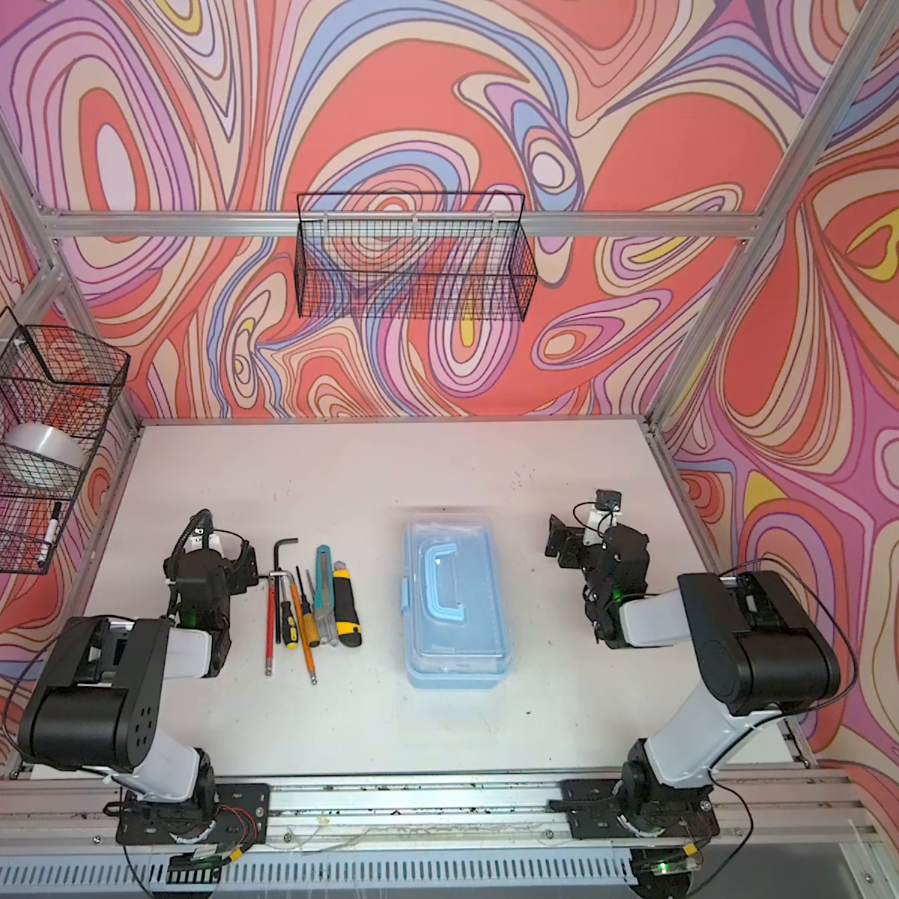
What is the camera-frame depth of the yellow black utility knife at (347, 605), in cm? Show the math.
Edges: (347, 563), (347, 647)
Actual size: about 14.9 cm
Size in the image = 647 - 563 = 84 px
Focal length: about 550 px
Distance from the camera = focal length * actual size / size in the image = 550 * 14.9 / 84 = 97.6 cm
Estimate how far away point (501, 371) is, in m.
1.19
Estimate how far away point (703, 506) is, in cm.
111.8
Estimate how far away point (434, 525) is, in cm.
95.2
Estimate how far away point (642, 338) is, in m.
1.14
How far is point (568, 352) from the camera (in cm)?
116.8
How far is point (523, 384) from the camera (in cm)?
122.1
